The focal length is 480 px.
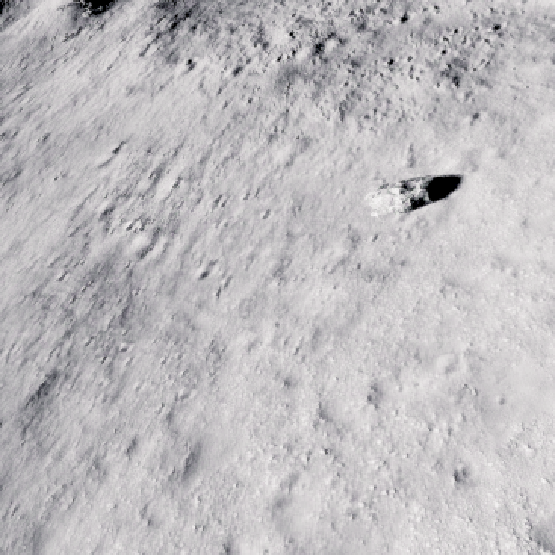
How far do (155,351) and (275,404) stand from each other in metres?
4.89

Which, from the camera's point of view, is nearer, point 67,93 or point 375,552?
point 375,552

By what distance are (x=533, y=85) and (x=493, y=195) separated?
5.01 metres

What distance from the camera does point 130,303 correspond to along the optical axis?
16.1m

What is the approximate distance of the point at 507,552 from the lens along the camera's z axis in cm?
658

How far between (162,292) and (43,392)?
4.95 m

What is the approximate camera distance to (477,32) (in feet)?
64.2

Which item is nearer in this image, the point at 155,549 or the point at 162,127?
the point at 155,549

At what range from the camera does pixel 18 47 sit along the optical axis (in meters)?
51.5

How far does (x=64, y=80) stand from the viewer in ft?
126

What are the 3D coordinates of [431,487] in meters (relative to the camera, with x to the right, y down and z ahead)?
(2.43, 3.39, 7.71)

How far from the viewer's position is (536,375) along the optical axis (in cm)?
865

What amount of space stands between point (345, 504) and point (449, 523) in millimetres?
1657

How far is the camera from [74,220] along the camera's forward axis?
71.8ft

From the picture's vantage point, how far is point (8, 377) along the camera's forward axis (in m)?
15.2

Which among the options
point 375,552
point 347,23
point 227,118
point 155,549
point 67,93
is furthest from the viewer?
point 67,93

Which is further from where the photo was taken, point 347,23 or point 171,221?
point 347,23

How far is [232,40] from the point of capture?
101 ft

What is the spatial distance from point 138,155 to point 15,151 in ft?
38.6

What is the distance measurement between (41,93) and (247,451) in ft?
126

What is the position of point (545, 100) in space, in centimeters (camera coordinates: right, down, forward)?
(722, -471, 1502)

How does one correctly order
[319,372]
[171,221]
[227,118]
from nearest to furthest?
[319,372]
[171,221]
[227,118]

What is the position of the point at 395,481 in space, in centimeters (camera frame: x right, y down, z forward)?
(194, 345, 801)
